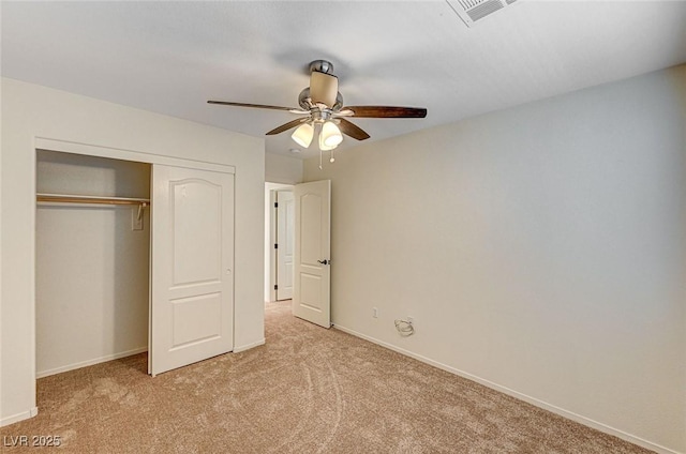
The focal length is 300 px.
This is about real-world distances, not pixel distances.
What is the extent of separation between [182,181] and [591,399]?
3890mm

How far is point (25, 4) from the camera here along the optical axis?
143 centimetres

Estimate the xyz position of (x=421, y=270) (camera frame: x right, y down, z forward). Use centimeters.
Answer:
(85, 47, 325)

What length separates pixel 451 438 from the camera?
2.06 m

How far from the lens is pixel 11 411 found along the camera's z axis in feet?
7.05

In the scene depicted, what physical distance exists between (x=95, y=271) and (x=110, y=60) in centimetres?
213

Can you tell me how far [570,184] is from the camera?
2299 millimetres

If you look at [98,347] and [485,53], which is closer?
[485,53]

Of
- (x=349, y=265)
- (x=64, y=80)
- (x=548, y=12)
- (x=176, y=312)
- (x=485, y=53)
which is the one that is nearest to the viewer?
(x=548, y=12)

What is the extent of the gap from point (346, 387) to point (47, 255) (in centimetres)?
299

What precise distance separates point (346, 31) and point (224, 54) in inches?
30.4

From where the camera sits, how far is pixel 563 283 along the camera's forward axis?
2338mm

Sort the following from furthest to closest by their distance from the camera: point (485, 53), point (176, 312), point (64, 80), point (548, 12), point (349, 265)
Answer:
point (349, 265) > point (176, 312) > point (64, 80) > point (485, 53) > point (548, 12)

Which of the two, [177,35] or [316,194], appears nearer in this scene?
[177,35]

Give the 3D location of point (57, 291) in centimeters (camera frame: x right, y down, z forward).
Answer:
(-268, 61, 284)

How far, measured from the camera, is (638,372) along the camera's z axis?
6.68ft

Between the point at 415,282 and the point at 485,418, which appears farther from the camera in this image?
the point at 415,282

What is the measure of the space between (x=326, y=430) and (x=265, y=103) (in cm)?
257

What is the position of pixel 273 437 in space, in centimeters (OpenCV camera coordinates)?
(-47, 142, 204)

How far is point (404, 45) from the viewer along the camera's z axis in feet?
5.65

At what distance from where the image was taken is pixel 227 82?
2193 millimetres

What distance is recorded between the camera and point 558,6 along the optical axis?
56.6 inches

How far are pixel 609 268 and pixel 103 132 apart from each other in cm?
407
